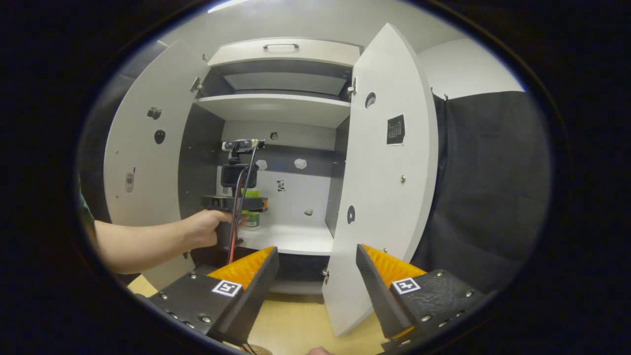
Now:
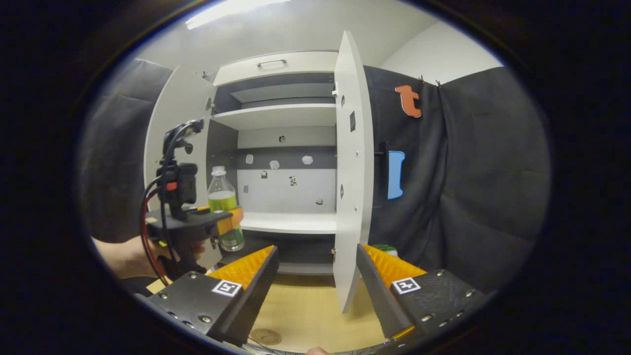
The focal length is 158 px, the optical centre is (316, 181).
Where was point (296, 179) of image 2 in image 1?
[284, 184]
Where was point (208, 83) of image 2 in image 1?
[202, 61]
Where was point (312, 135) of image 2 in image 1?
[310, 135]
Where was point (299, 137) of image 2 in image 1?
[294, 136]
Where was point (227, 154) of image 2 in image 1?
[208, 146]
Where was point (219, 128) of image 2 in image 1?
[201, 115]
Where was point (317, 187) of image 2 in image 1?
[308, 195]
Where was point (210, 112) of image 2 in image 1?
[195, 94]
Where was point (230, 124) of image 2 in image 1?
[217, 112]
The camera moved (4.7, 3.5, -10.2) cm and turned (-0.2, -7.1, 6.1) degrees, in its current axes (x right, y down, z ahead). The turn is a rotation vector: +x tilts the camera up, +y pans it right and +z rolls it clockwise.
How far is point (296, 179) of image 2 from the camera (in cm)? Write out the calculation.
In image 1: (284, 184)
Lens distortion: small
Corrected for the turn = (284, 184) rotated by (0.2, 7.1, -6.1) degrees = (304, 186)
Parallax in x = 304 - 296 = 8 px, too small to triangulate
Depth by eye ≈ 74.1 cm
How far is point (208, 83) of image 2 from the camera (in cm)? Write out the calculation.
In image 1: (202, 61)
Lens distortion: too large to triangulate
Depth by eye ≈ 37.1 cm
